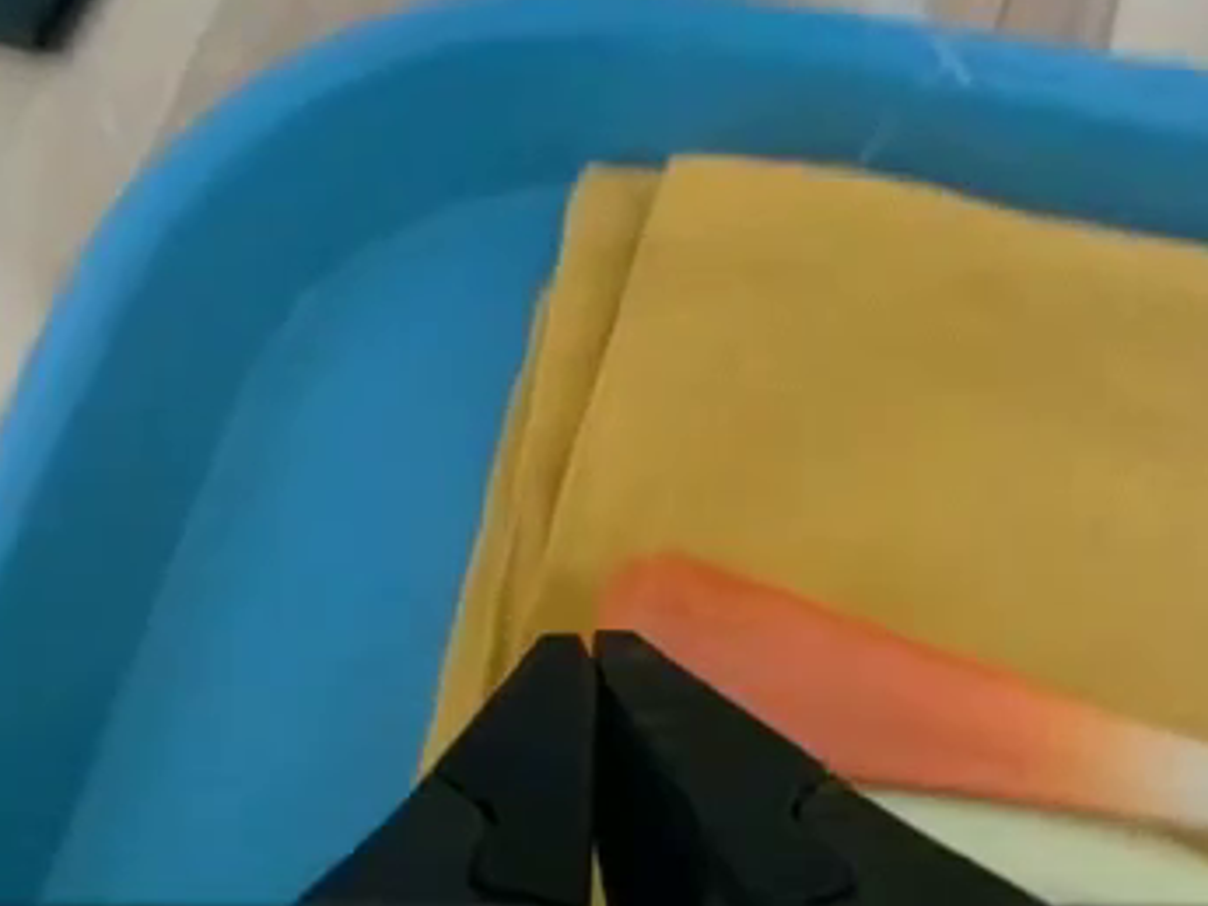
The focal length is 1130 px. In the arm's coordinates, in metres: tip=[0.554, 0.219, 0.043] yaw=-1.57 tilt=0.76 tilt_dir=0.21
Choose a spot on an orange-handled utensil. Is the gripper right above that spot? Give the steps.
Orange-handled utensil: pixel (856, 704)
Spot straight below the gripper: (598, 714)
Offset right in the picture ≈ 0.028 m
Offset up in the picture ≈ -0.001 m
Picture right, in the arm's axes = (cos(yaw), sin(yaw)) = (cos(-1.57), sin(-1.57)) = (0.001, -1.000)
Picture up, in the arm's axes = (-sin(yaw), cos(yaw)) = (1.000, 0.001)
Move = offset right · picture right + offset up · picture up = 0.028 · (0.001, -1.000) + (-0.001) · (1.000, 0.001) = (-0.001, -0.028) m
Target = tip + move = (0.554, 0.219) + (-0.001, -0.028) = (0.553, 0.191) m
Distance to move = √((-0.001)² + (-0.028)²) = 0.028 m
Lined up (within 0.02 m)? 0.028 ≥ 0.02, so no
